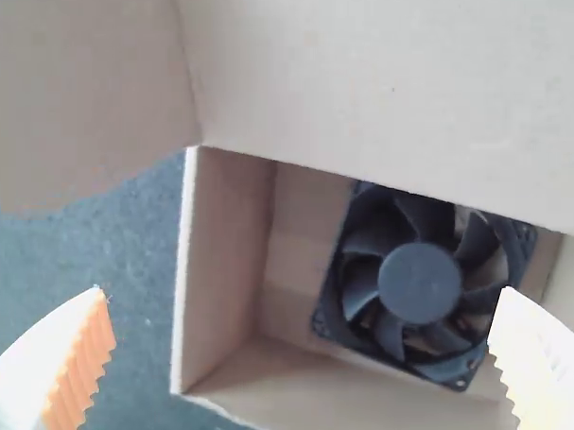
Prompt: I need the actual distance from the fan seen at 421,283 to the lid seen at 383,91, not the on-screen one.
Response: That's roughly 4.8 inches.

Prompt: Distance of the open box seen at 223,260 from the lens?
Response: About 9.9 inches from the camera.

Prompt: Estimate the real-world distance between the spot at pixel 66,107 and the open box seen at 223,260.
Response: The distance is about 5.1 inches.

